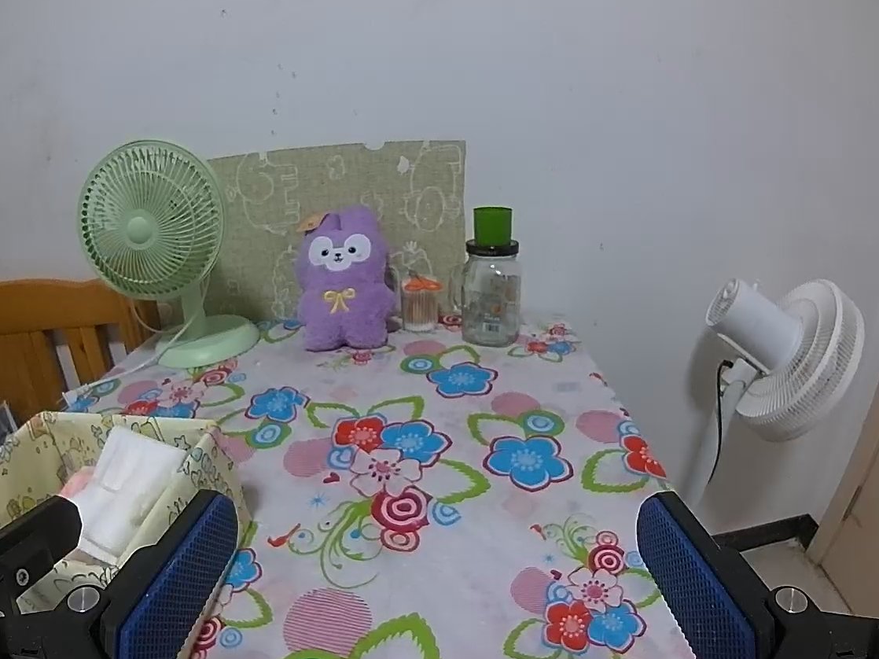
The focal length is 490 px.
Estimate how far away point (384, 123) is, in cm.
69.7
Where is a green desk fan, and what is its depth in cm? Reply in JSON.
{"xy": [148, 210], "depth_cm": 51.6}
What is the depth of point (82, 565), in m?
0.187
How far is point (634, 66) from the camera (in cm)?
64.9
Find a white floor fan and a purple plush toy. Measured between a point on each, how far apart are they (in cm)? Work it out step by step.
White floor fan: pixel (799, 345), depth ≈ 62.0 cm
Purple plush toy: pixel (341, 267), depth ≈ 67.6 cm
Difference in the image plane ≈ 73.0 cm
Depth difference = 67.6 − 62.0 = 5.6 cm
Distance = √(difference in the image plane² + depth difference²) = √(73.0² + 5.6²) = 73.2 cm
